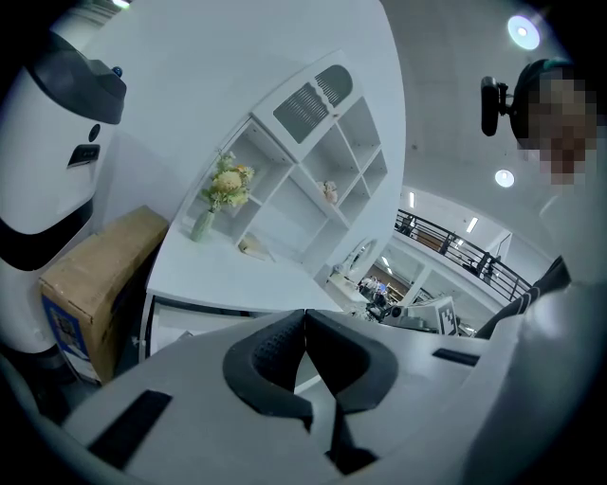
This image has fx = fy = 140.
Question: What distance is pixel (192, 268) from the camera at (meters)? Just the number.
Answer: 0.356

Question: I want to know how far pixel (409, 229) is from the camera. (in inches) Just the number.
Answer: 180.1

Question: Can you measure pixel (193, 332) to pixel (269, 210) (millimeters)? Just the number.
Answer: 838

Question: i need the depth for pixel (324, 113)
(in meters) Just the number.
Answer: 0.585

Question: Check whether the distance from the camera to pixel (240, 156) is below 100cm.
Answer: yes

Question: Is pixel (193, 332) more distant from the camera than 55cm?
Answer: no

